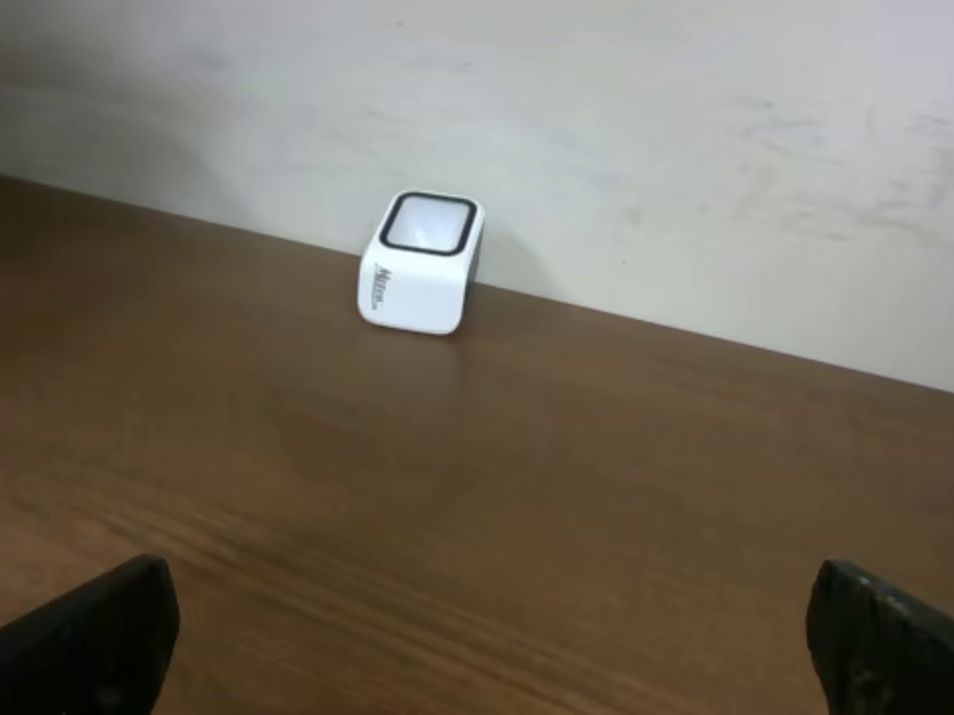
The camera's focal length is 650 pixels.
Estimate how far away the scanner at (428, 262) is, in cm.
55.0
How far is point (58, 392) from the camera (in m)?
0.423
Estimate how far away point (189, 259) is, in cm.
64.1
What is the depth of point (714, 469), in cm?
42.8
